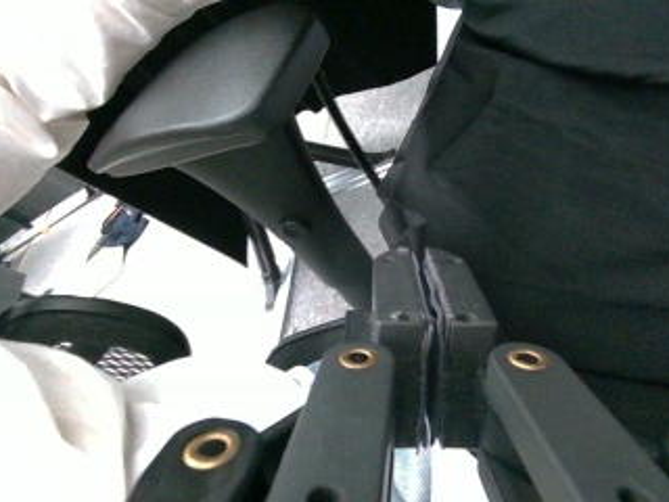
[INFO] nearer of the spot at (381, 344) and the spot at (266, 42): The spot at (381, 344)
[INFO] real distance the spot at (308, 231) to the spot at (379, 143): 92 centimetres
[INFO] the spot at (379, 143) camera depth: 124 centimetres
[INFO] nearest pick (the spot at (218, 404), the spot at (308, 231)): The spot at (218, 404)
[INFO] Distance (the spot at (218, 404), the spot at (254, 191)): 15 centimetres
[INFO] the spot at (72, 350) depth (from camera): 42 centimetres
